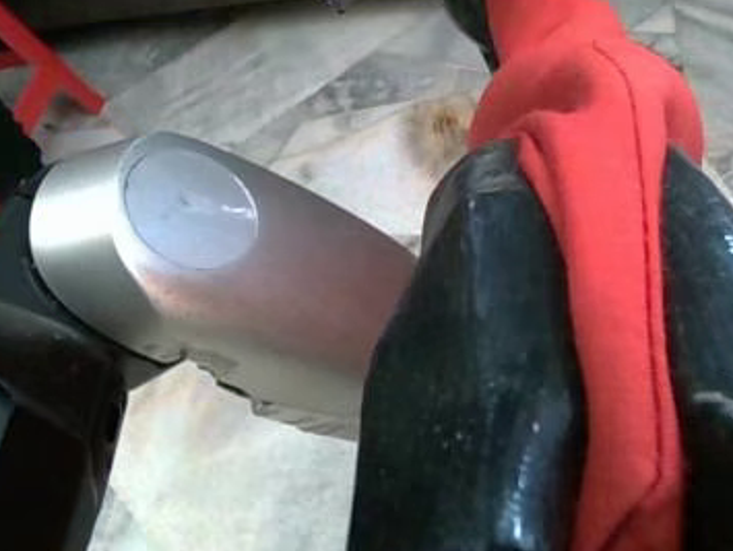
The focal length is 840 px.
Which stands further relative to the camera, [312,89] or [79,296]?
[312,89]

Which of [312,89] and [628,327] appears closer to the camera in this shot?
[628,327]

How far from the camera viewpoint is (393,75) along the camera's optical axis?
4.049 ft

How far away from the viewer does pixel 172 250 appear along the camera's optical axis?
0.294 meters

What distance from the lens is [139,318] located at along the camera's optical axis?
29.4 centimetres

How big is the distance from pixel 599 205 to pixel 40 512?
0.699 feet

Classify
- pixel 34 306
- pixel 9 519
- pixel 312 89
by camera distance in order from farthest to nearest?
pixel 312 89 > pixel 34 306 > pixel 9 519

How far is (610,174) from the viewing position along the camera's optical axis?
0.067 meters

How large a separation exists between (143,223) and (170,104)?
113.0cm

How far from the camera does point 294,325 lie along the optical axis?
31.6 centimetres

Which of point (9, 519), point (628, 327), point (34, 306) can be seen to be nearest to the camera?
point (628, 327)

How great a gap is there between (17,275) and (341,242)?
0.368 feet

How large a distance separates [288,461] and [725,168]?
0.618 m

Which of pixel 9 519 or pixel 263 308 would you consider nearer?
pixel 9 519

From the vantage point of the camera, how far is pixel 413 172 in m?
1.127

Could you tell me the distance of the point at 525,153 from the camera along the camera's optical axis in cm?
7.2

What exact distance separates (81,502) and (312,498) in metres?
0.690

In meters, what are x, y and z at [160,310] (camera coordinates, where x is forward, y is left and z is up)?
(0.292, 0.068, -0.011)

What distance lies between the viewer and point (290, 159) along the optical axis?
121.5cm

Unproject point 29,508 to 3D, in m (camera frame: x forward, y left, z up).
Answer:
(0.237, 0.086, -0.060)

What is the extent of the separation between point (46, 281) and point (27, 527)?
0.088 m

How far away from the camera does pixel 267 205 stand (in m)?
0.318

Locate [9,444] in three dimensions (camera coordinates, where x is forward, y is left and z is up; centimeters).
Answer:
(23.6, 9.1, -4.3)
